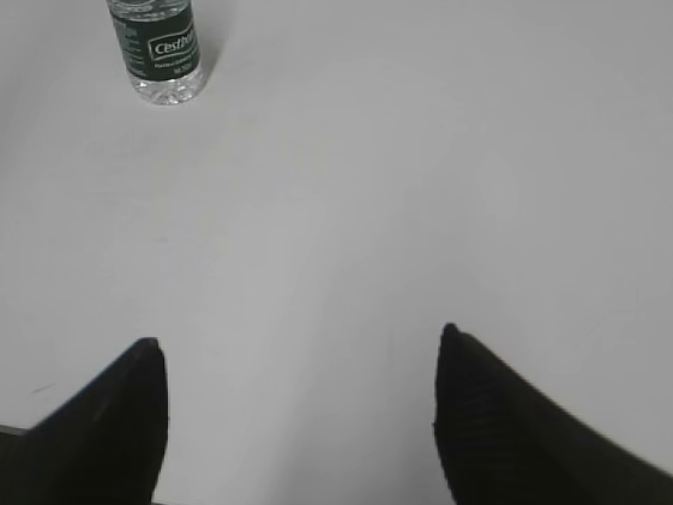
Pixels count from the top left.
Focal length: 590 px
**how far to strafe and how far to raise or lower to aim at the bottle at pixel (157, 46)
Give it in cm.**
left by 10.0; up by 2.6

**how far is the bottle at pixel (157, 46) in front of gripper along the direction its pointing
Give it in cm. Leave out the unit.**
36.6

